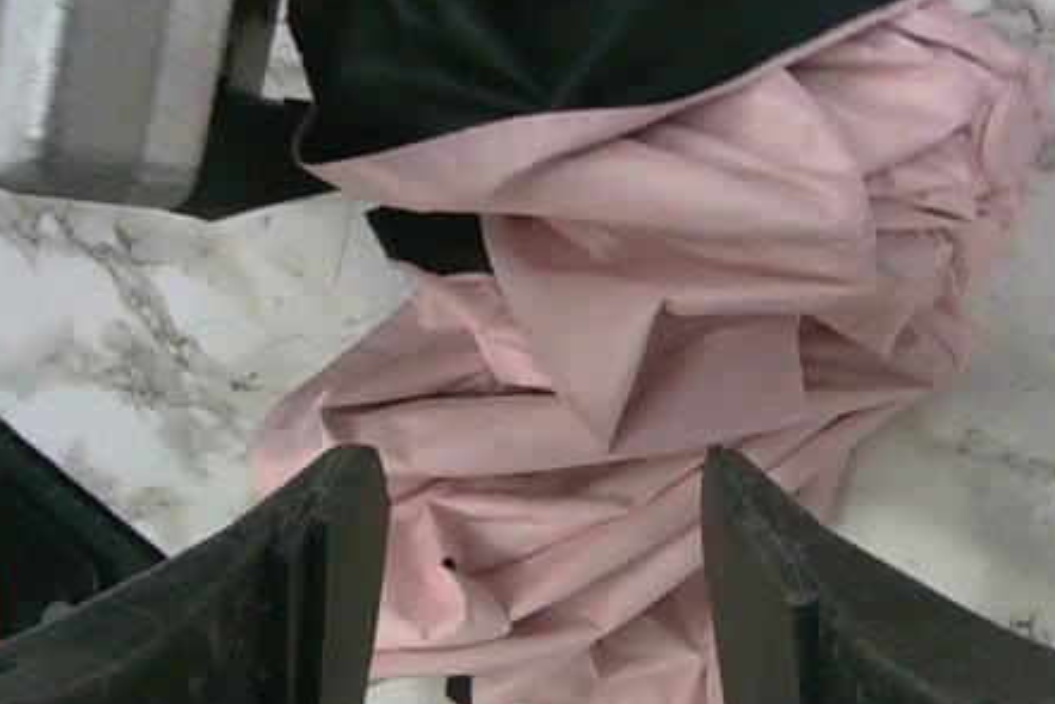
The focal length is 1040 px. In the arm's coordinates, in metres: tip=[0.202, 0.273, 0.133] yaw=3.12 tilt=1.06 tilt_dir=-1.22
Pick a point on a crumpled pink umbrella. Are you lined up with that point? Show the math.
Crumpled pink umbrella: at (681, 311)
Going straight down, the gripper lands at: (830, 446)
Offset right in the picture ≈ 0.007 m (measured parallel to the ground, though from here the point appears left of the landing spot)
Offset up in the picture ≈ 0.025 m
Picture right, in the arm's axes = (cos(yaw), sin(yaw)) = (cos(3.12), sin(3.12)) = (-1.000, 0.022)
Picture up, in the arm's axes = (-sin(yaw), cos(yaw)) = (-0.022, -1.000)
Move = offset right × picture right + offset up × picture up = 0.007 × (-1.000, 0.022) + 0.025 × (-0.022, -1.000) = (-0.008, -0.025) m
Target = tip + move = (0.202, 0.273) + (-0.008, -0.025) = (0.194, 0.248) m
Distance to move = √((-0.008)² + (-0.025)²) = 0.026 m
Lined up (within 0.02 m)? 0.026 ≥ 0.02, so no
